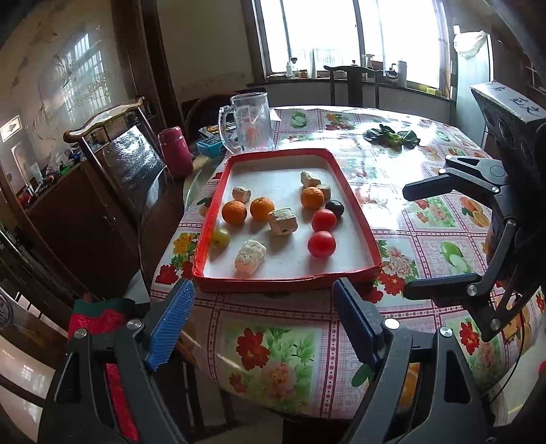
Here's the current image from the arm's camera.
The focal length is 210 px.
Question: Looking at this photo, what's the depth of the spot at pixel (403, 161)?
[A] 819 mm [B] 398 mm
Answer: [B] 398 mm

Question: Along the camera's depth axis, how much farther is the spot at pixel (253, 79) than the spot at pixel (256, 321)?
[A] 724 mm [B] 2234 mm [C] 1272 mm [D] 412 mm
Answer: [C] 1272 mm

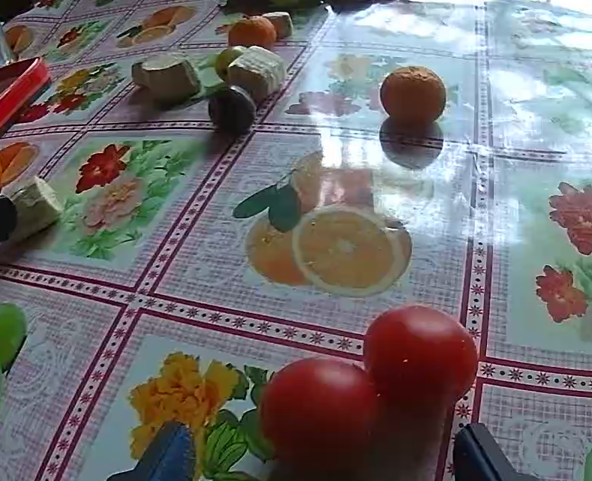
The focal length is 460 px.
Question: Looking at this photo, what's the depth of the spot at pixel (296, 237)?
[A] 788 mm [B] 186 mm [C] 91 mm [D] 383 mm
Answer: [B] 186 mm

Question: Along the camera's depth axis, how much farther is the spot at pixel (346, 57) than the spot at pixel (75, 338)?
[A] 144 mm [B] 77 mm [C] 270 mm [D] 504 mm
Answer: [A] 144 mm

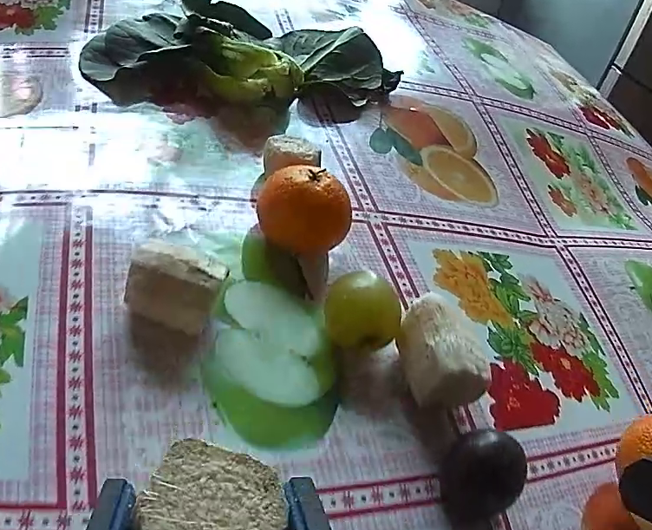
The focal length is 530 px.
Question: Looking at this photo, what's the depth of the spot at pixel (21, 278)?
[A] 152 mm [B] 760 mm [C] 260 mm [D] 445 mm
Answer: [A] 152 mm

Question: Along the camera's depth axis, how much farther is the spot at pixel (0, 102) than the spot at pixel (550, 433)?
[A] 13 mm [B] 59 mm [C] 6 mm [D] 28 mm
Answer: [D] 28 mm

